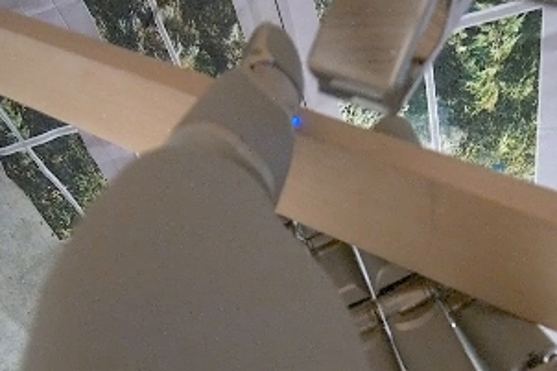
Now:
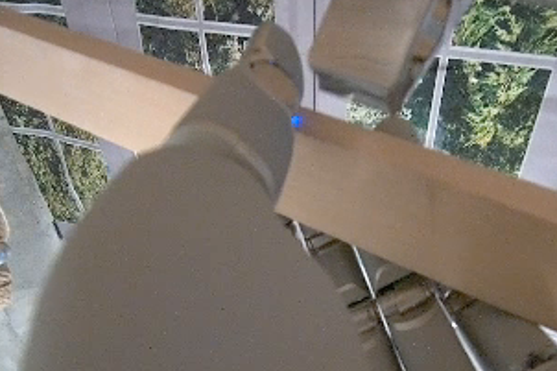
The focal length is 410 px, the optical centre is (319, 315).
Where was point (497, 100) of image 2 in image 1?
[492, 59]
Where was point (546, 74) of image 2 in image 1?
[538, 15]
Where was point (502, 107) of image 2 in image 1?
[500, 64]
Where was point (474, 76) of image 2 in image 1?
[462, 44]
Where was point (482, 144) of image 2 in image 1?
[490, 108]
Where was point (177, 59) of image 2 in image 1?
hidden
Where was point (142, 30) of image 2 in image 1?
hidden
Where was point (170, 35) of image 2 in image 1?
hidden
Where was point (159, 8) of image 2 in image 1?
hidden
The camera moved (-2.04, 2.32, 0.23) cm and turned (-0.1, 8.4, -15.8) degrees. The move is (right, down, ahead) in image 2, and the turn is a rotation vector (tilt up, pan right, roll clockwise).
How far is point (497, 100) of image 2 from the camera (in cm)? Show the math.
Same point in image 1: (492, 59)
Lens distortion: small, but non-square pixels can throw off triangulation
Depth ≈ 48.3 cm
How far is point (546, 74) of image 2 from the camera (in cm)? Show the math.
Same point in image 1: (538, 15)
Lens distortion: small, but non-square pixels can throw off triangulation
Depth ≈ 45.1 cm
